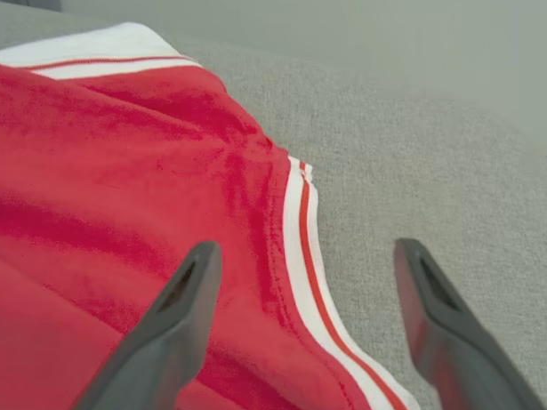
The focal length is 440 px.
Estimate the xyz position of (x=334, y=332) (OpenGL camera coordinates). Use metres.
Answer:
(0.024, -0.050, -0.170)

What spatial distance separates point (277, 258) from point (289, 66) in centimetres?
20.2

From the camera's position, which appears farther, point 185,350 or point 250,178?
point 250,178

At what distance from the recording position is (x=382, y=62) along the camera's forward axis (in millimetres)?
660

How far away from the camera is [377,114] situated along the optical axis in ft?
1.049

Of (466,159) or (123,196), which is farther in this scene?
(466,159)

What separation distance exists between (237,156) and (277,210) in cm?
4.1

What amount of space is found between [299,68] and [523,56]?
49.3 cm

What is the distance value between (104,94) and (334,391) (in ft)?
0.565

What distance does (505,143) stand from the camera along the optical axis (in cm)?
34.3

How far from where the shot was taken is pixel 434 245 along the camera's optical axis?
0.246 metres

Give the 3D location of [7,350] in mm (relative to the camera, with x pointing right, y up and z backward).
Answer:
(-79, -44, -131)

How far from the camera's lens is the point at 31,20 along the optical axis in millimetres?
305

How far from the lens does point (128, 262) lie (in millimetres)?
174

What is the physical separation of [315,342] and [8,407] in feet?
0.332

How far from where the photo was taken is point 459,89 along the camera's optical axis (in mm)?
701

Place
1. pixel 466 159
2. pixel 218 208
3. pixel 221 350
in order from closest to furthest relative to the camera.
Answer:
pixel 221 350 < pixel 218 208 < pixel 466 159

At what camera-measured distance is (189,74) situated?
0.233 metres

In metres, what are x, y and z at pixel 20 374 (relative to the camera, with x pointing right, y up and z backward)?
(-0.077, -0.052, -0.132)

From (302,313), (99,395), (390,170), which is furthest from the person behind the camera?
(390,170)

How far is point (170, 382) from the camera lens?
77 mm

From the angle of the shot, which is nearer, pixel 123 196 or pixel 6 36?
pixel 123 196

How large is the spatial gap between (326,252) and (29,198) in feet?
0.445
